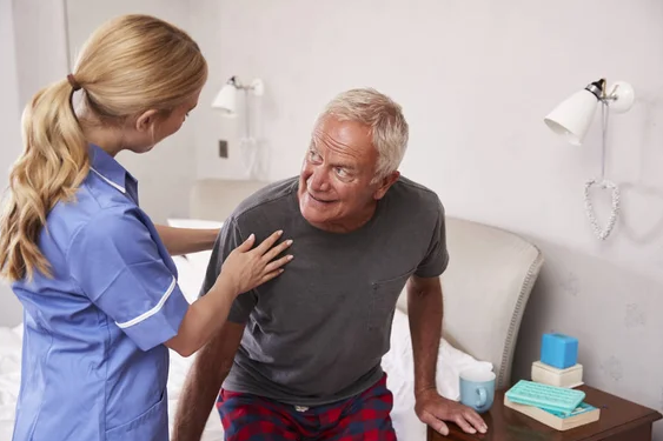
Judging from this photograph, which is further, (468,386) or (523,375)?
(523,375)

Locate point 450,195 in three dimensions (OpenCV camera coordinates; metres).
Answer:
(0.40, -0.08, 2.36)

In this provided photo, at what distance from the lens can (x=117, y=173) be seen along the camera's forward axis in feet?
3.90

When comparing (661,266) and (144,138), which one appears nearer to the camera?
(144,138)

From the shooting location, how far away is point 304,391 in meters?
1.52

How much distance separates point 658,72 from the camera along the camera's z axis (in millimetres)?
1755

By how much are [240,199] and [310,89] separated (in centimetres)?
58

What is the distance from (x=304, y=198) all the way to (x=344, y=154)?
123 millimetres

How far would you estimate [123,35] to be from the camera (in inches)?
44.4

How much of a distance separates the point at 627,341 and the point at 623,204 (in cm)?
38

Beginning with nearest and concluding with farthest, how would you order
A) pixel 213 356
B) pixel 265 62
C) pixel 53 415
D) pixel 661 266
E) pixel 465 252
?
pixel 53 415 < pixel 213 356 < pixel 661 266 < pixel 465 252 < pixel 265 62

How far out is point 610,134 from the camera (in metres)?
1.88

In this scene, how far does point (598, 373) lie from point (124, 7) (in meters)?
2.80

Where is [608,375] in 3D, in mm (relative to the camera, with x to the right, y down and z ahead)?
(781, 439, 1969)

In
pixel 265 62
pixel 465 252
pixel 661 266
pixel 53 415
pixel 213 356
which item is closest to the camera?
pixel 53 415

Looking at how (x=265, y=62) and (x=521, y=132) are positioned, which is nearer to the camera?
(x=521, y=132)

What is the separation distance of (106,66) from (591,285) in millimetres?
1454

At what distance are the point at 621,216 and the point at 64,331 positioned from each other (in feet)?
4.71

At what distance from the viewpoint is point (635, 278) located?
1864mm

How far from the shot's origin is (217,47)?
3.53 metres

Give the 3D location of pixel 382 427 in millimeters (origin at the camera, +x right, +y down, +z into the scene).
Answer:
(112, 457, 1538)

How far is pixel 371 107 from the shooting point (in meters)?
1.40

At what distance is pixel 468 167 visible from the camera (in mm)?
2282
